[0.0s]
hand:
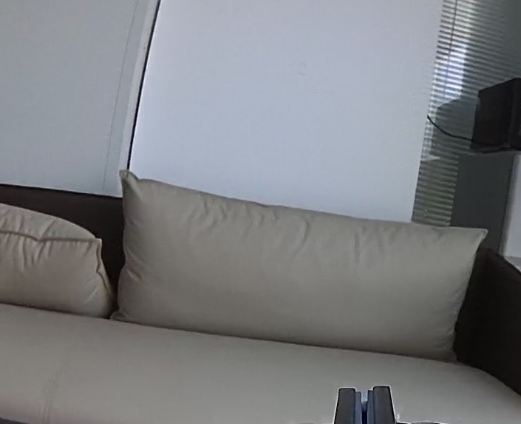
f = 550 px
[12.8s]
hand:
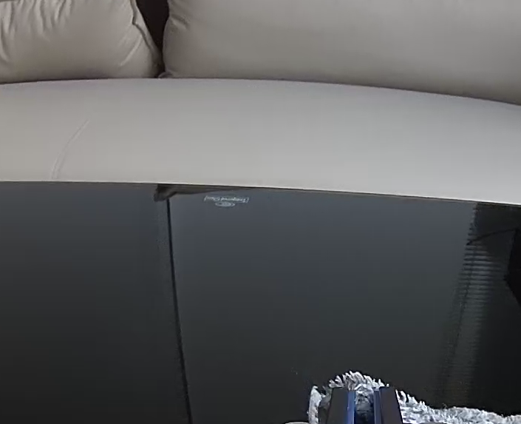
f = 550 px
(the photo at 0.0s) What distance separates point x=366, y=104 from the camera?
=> About 170 centimeters from the camera.
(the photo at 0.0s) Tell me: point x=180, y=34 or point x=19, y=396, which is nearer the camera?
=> Point x=19, y=396 sits closer.
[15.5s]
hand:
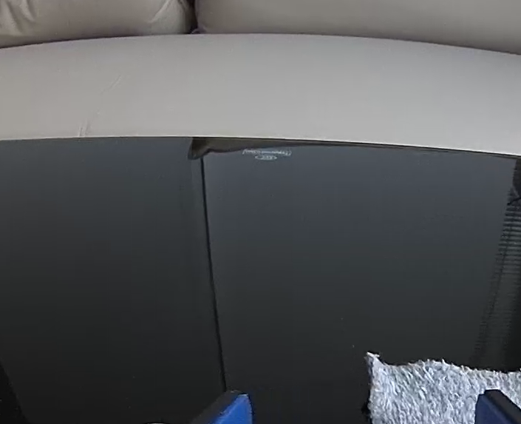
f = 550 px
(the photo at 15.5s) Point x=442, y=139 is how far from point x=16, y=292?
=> Approximately 41 centimeters.
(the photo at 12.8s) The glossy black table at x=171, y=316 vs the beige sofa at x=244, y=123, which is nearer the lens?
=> the glossy black table
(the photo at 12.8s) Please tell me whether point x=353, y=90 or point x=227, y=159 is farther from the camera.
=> The farther one is point x=353, y=90.
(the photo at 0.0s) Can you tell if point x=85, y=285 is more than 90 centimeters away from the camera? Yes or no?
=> yes
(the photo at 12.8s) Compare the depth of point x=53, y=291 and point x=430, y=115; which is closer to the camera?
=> I'd say point x=53, y=291.
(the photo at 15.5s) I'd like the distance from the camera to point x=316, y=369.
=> Somewhere near 22 centimeters.
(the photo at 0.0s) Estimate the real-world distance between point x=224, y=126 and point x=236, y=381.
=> About 90 centimeters, straight-line.
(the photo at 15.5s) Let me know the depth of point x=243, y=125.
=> It's about 55 centimeters away.
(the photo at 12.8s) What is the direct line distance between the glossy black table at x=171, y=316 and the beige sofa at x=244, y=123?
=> It comes to 50 centimeters.
